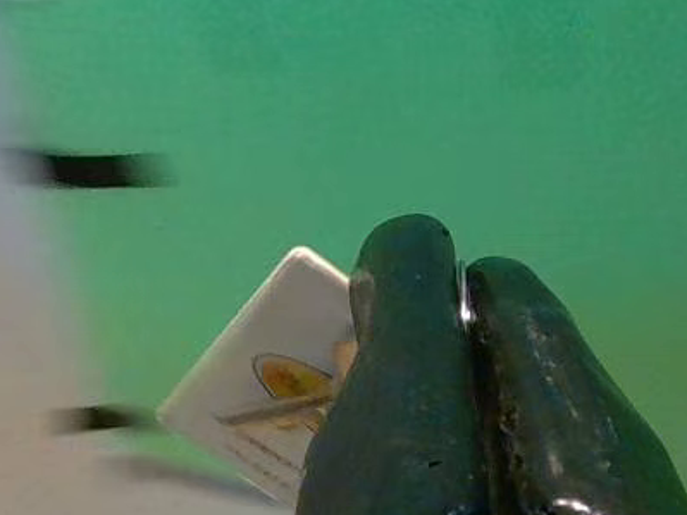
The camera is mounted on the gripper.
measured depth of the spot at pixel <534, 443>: 2.4 inches
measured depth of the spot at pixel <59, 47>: 10.3 inches
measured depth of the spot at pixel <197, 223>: 11.6 inches
